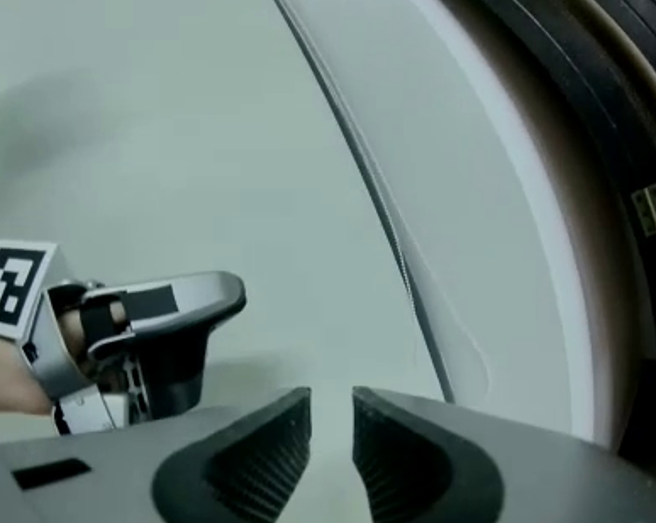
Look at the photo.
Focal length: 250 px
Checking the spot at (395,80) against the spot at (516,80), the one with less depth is the spot at (516,80).
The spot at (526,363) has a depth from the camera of 28 cm.
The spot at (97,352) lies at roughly 13 cm from the camera.
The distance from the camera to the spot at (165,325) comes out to 15 cm.
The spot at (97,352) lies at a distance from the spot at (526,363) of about 46 cm.
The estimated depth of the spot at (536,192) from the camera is 24 cm.
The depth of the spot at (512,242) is 26 cm.
